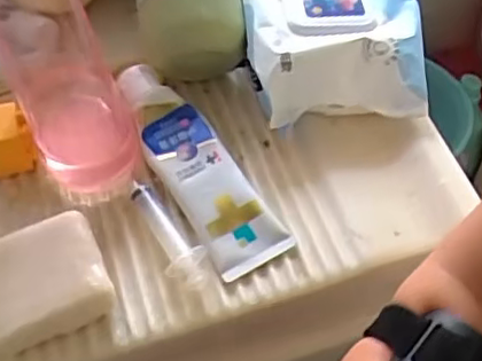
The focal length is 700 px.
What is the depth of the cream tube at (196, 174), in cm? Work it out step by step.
Opposite edges: (135, 65), (262, 266)
Real size ≈ 14.9 cm
Size in the image = √((262 − 135)² + (266 − 65)²) = 238 px
Depth = focal length × real size ÷ size in the image = 700 × 14.9 ÷ 238 = 43.8 cm
